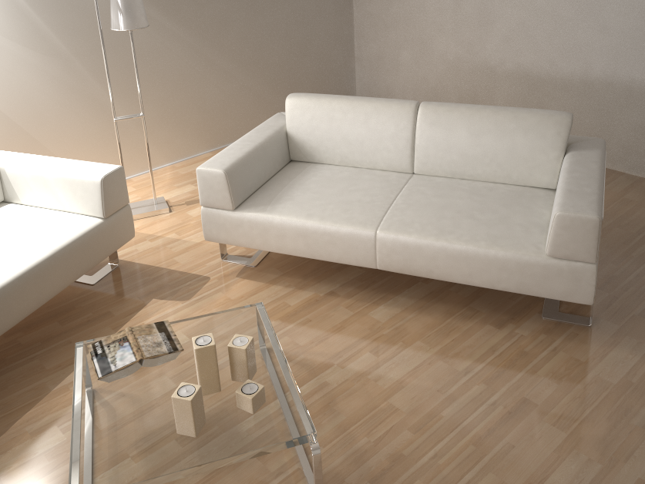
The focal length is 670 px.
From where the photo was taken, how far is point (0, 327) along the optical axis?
8.86 feet

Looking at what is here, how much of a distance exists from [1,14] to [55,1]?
1.04 ft

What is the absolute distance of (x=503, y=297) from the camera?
10.2ft

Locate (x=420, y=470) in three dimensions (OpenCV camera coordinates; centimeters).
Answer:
(31, 72, 230)

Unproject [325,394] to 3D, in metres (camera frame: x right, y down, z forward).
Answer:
(0.01, 0.56, 2.63)

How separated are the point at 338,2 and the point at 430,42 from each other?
88cm

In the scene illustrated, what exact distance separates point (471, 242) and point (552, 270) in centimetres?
33

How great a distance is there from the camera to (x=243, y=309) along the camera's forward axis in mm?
2688

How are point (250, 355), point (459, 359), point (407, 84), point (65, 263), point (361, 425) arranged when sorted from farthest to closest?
point (407, 84), point (65, 263), point (459, 359), point (361, 425), point (250, 355)

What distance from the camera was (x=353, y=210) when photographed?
3060 mm

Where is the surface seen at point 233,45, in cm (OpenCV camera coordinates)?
(-65, -141, 475)

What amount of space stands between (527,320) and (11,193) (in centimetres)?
249

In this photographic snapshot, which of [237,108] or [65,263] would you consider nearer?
[65,263]

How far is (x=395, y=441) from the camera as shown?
2.41 metres

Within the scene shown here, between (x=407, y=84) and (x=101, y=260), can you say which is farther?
(x=407, y=84)

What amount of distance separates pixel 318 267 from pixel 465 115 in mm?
1038

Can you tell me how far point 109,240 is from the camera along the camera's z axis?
3.20m

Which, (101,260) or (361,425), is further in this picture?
(101,260)

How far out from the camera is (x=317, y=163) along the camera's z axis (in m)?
3.58

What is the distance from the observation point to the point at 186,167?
4674mm

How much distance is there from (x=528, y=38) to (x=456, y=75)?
0.68 m

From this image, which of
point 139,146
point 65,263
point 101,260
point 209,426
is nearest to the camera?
point 209,426

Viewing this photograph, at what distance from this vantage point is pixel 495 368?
2.70 metres
